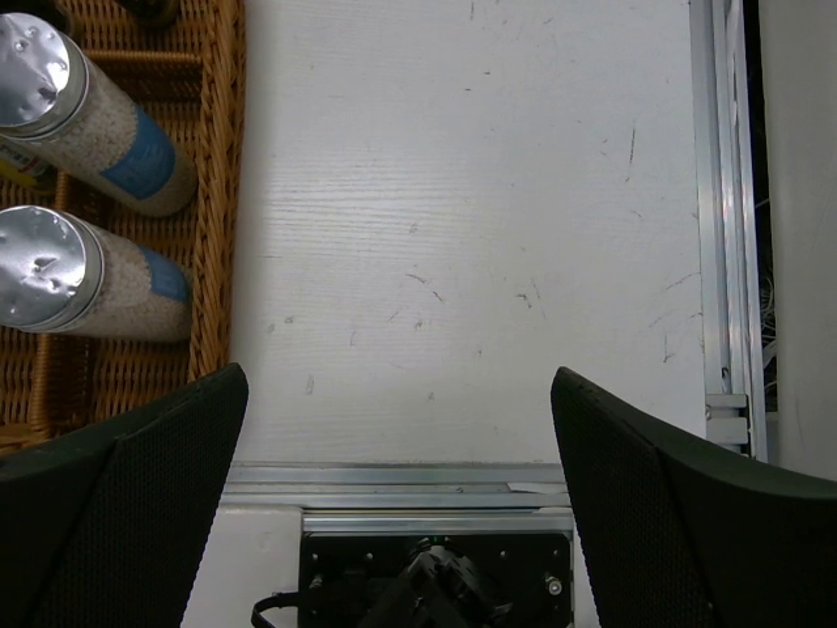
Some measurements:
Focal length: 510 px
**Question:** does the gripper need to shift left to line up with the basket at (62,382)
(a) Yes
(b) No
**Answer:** (a) Yes

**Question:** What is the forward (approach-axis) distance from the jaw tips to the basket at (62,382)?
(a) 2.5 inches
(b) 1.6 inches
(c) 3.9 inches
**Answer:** (c) 3.9 inches

